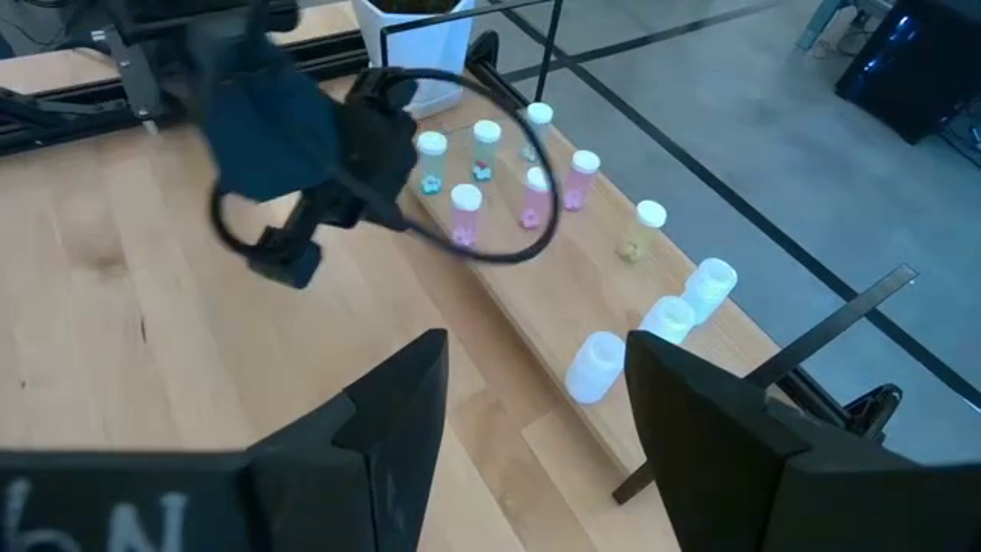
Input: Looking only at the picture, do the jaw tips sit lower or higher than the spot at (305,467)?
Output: higher
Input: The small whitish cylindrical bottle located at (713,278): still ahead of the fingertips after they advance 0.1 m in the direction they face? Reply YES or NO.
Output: YES
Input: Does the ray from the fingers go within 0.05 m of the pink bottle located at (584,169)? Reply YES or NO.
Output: NO
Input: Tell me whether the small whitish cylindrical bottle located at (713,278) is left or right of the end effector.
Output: right
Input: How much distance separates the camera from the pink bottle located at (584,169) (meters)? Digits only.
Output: 0.475
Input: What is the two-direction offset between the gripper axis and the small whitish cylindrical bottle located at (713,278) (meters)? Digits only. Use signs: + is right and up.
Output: 0.174, -0.096
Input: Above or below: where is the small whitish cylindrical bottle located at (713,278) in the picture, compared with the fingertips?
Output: above
